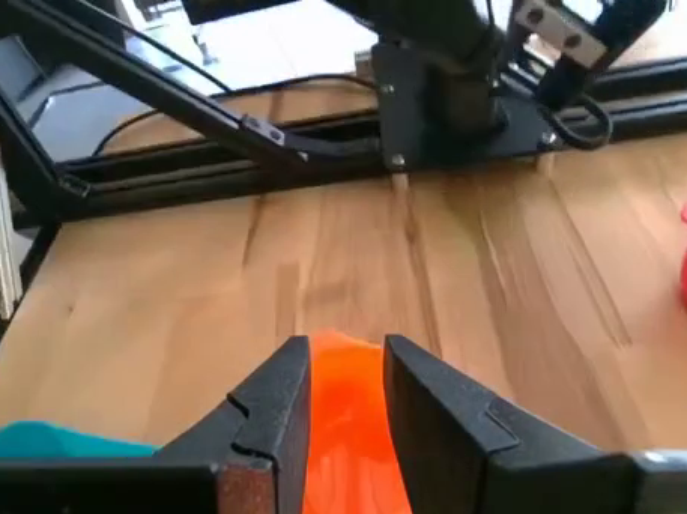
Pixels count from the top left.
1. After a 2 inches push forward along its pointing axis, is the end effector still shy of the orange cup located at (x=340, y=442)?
yes
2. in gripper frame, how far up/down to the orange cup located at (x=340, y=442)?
down 4.5 inches
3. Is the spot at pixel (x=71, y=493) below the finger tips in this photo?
yes
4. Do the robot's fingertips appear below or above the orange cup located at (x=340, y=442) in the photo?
above
